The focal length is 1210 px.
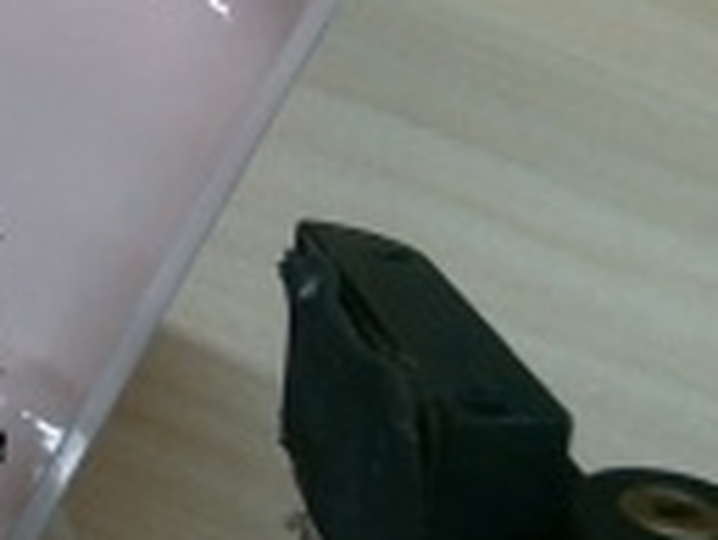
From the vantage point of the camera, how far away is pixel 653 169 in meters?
0.243

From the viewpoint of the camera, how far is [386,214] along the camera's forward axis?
233 millimetres

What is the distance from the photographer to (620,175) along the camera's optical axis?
24.2 cm

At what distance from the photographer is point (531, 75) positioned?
0.246m

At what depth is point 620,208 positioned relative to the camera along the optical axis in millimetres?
239

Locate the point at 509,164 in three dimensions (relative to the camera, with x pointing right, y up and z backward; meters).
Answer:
(0.026, 0.020, -0.240)

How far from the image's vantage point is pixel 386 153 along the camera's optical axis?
23.7cm

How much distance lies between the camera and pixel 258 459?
8.46 inches

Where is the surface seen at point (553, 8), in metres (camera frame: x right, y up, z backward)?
(0.036, 0.051, -0.252)

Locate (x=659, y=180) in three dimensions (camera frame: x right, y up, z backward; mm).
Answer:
(52, 16, -242)

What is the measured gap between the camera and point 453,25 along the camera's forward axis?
0.815 feet

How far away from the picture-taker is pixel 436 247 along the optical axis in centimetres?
23.2
